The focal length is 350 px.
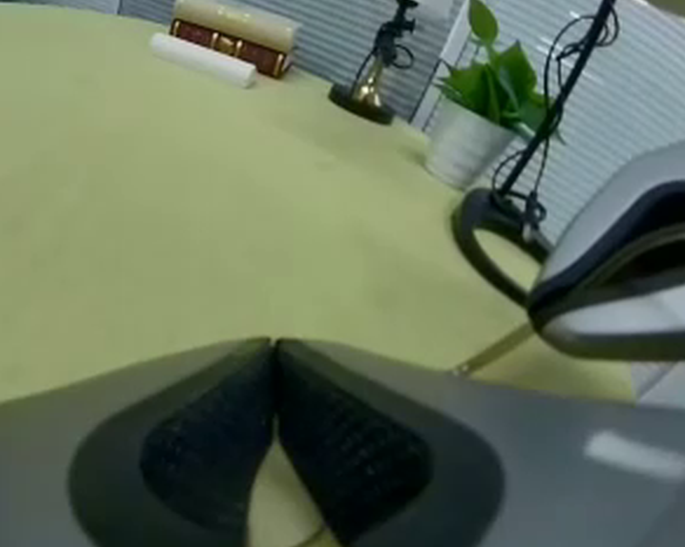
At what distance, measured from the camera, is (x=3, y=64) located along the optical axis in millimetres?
204

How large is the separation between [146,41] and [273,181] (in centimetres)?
43.4

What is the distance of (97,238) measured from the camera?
0.503 feet

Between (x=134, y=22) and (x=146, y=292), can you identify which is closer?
(x=146, y=292)

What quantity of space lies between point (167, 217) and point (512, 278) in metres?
0.295

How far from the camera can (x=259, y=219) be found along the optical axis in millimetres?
227

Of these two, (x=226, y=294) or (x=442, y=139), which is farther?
(x=442, y=139)

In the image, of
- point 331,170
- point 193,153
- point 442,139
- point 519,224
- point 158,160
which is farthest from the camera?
point 442,139

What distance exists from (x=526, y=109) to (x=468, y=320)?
31.2 cm

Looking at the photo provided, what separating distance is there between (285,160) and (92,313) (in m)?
0.224

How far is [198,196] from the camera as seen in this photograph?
215mm

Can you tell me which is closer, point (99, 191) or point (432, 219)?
point (99, 191)

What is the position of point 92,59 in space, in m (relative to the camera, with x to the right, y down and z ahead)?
(-0.294, -0.241, 0.296)

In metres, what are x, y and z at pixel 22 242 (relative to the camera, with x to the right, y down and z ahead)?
(-0.149, -0.004, 0.127)

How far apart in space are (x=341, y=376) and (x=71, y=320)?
0.110m

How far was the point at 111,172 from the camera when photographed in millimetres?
189

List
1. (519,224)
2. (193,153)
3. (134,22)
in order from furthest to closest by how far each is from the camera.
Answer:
1. (134,22)
2. (519,224)
3. (193,153)

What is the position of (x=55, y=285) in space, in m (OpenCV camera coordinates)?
(-0.122, 0.013, 0.126)

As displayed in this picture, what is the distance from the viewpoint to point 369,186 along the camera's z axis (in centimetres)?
34.3

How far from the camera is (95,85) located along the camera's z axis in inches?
10.09

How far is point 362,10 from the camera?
706 millimetres

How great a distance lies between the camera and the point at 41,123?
18.3 cm

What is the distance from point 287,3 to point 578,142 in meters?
0.818
